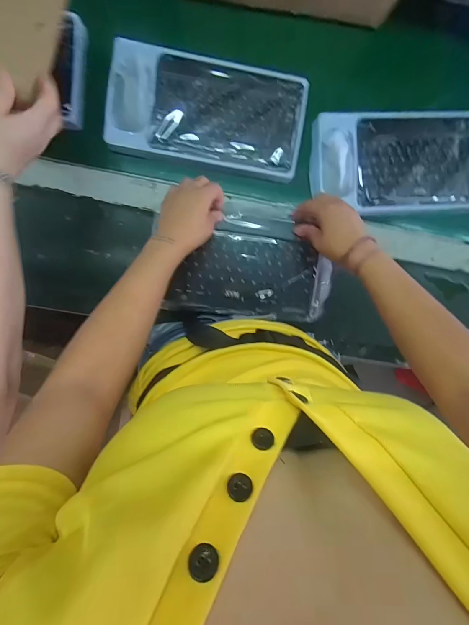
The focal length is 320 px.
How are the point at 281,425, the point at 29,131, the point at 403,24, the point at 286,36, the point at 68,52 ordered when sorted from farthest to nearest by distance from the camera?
the point at 286,36
the point at 403,24
the point at 68,52
the point at 29,131
the point at 281,425

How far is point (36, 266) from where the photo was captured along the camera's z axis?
529mm

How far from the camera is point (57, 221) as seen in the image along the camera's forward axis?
0.554m

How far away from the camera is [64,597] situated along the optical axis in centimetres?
10.3

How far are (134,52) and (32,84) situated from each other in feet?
0.643

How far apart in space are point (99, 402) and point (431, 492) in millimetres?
253

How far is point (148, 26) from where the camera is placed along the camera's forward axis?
752 millimetres

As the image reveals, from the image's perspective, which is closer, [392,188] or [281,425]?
[281,425]

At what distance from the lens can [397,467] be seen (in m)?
0.152

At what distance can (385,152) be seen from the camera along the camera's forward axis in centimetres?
57.3

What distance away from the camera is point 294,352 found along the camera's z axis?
1.007 feet

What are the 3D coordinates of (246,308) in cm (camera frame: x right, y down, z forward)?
(1.9, -0.6, 51.9)

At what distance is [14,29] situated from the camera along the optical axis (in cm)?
60.6

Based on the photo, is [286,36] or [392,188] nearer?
[392,188]

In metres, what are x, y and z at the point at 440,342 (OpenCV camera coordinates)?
(0.213, 0.031, 0.332)

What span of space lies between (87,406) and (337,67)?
3.012 feet

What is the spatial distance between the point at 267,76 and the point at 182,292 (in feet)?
1.304

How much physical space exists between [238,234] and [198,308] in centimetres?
13.1

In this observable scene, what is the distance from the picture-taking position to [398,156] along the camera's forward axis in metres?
0.574

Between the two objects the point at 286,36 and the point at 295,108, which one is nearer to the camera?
the point at 295,108

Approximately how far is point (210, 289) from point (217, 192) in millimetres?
145

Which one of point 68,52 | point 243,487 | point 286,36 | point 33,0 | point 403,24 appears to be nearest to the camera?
point 243,487

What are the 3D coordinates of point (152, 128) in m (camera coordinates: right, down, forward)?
(-0.138, -0.308, 0.540)
